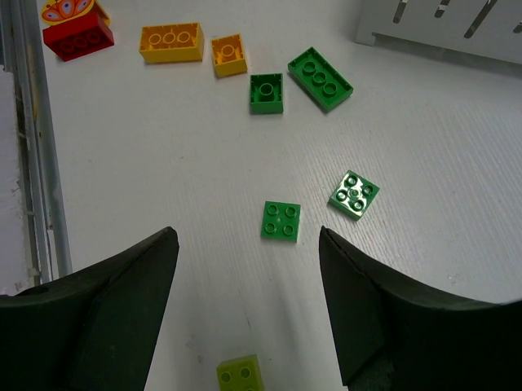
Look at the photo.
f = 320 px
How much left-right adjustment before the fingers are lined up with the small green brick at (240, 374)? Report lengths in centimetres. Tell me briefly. Probably 1.1 centimeters to the left.
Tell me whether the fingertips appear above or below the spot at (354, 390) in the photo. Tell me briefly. The fingertips appear above the spot at (354, 390) in the photo.
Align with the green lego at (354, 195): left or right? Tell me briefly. The answer is right.
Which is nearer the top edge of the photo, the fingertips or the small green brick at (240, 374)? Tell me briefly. The fingertips are nearer the top of the photo than the small green brick at (240, 374).
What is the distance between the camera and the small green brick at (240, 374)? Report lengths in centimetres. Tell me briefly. Around 25.7 centimeters.
